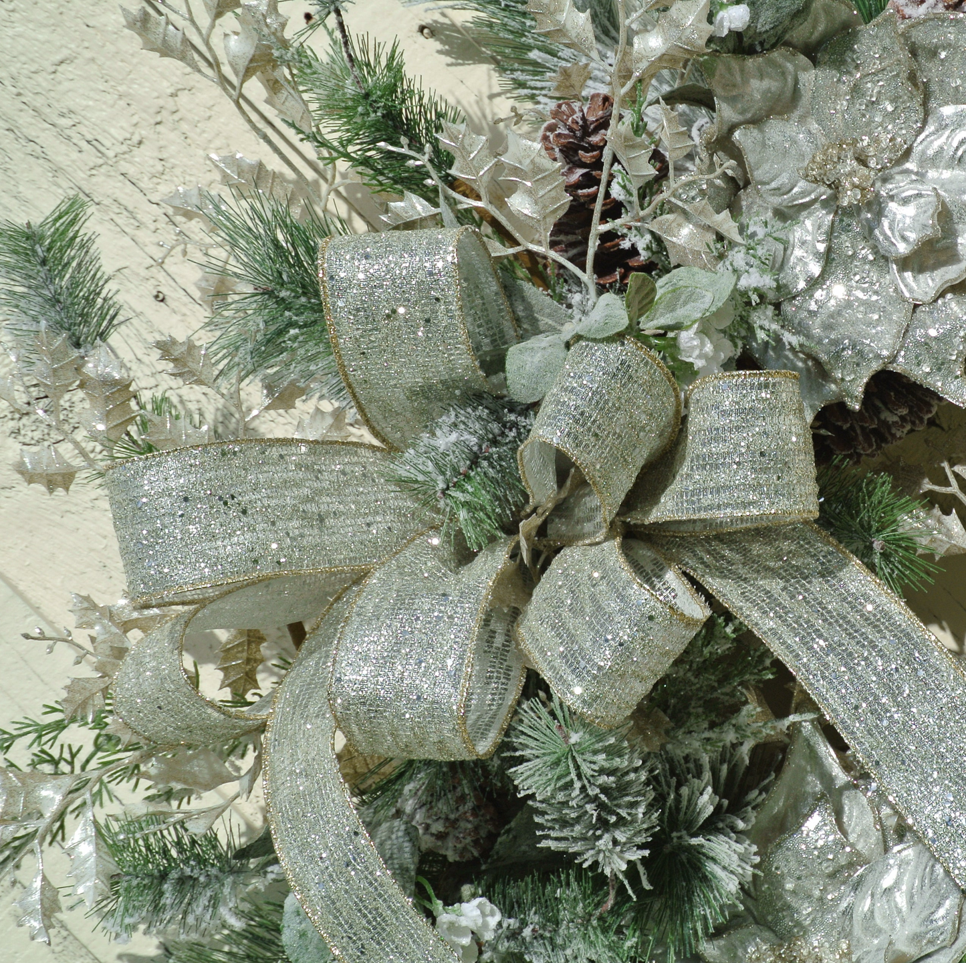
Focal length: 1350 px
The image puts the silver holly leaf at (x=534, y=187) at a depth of 55.1 cm.
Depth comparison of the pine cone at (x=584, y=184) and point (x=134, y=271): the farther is point (x=134, y=271).
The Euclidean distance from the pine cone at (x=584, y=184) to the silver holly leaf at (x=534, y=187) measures 5.0 cm.
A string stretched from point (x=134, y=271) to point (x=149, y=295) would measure 1.4 cm.
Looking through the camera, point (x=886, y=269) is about 58.2 cm away.
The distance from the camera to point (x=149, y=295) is 71.1 cm.
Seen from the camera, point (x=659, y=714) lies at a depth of 62.6 cm.
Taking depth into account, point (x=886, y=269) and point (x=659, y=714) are 22.4 cm apart.
